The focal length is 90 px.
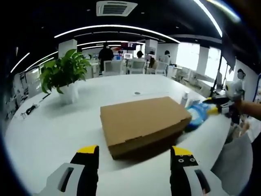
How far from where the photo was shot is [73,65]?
0.315 meters

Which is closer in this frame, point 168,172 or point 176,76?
point 168,172

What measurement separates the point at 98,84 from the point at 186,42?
17.996 ft

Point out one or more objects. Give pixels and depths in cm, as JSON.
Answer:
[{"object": "shoe box", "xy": [143, 124], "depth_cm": 22.4}]

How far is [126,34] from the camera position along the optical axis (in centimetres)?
411.7

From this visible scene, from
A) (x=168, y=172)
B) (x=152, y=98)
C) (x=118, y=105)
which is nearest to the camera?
(x=168, y=172)

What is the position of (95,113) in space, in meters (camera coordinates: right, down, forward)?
(-0.194, 0.029, 0.392)

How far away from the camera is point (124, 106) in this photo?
29.0cm

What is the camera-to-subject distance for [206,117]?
1.315ft

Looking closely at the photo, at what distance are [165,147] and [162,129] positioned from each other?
0.320 feet

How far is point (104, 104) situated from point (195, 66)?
500.1 centimetres

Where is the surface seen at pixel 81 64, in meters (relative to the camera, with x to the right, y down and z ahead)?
(-0.349, -0.274, 0.430)

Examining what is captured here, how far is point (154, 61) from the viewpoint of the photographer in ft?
9.342

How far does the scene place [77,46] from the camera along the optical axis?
413.5 centimetres

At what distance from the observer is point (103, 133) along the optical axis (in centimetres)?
29.5

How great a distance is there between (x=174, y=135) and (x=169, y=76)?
12.902 feet

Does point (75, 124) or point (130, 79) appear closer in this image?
point (75, 124)

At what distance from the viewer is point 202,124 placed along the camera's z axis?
357mm
